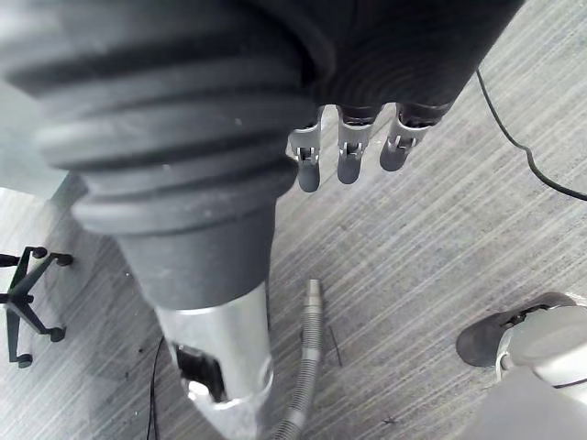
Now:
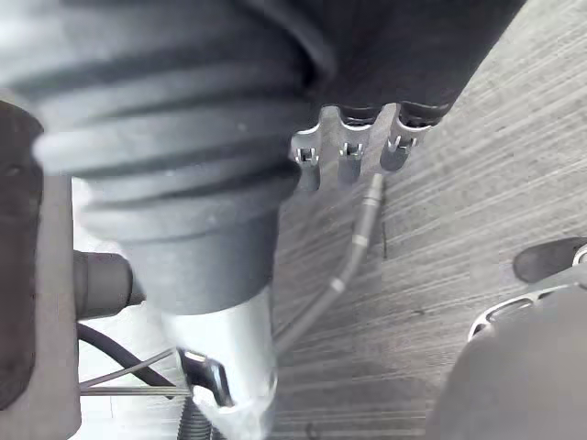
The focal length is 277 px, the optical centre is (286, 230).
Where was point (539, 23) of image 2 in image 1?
hidden
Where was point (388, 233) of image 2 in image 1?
[337, 337]
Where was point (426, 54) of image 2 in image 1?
on the gripper
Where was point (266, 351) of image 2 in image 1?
on the gripper
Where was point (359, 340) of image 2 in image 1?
out of view
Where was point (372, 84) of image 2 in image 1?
on the gripper
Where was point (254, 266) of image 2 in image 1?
on the gripper
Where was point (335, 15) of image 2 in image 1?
on the gripper
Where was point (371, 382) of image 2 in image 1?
out of view
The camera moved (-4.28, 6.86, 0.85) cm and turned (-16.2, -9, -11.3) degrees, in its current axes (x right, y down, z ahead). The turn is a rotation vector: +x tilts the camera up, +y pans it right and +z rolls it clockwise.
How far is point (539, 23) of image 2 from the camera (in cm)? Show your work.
In image 1: hidden, so can't triangulate
Depth by eye ≈ 41.9 cm
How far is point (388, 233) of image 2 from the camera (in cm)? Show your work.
In image 1: (337, 337)
Lens distortion: small
Without the rotation = (337, 337) rotated by (16.2, 9, 11.3) degrees = (364, 268)
Shift in y = 268 - 233 = 35 px
Pixels from centre = 268 - 230 = 38 px
Depth = (focal length * move down - pixels from centre * move ahead) / shift = (277 * 6.86 - 38 * 0.85) / 35 = (1900.22 - 32.3) / 35 = 1867.92 / 35 = 53.4 cm
